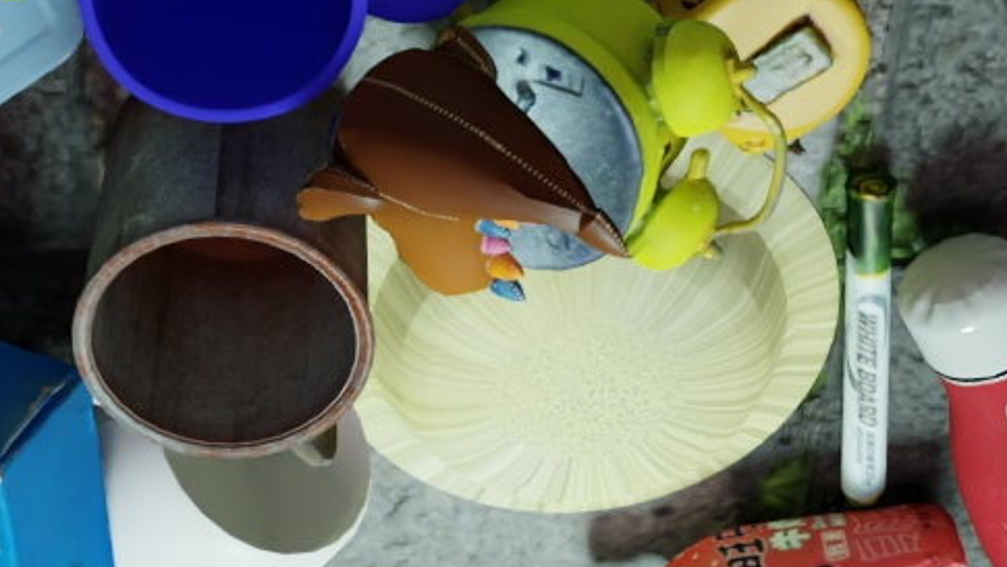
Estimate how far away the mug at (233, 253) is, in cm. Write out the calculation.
Edges: (221, 125), (221, 460)
Actual size across the line of sight ~ 10.7 cm
Size in the image = 460 - 125 = 335 px
Focal length ~ 1910 px
Distance from the camera = focal length * actual size / size in the image = 1910 * 10.7 / 335 = 61.0 cm
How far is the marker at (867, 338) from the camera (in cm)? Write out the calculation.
Edges: (871, 172), (862, 506)
Actual size across the line of sight ~ 11.9 cm
Size in the image = sqrt((871 - 862)**2 + (506 - 172)**2) = 334 px
Distance from the camera = focal length * actual size / size in the image = 1910 * 11.9 / 334 = 68.1 cm
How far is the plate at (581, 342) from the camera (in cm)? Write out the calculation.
Edges: (361, 391), (835, 339)
Actual size across the line of sight ~ 16.8 cm
Size in the image = sqrt((835 - 361)**2 + (391 - 339)**2) = 477 px
Distance from the camera = focal length * actual size / size in the image = 1910 * 16.8 / 477 = 67.3 cm
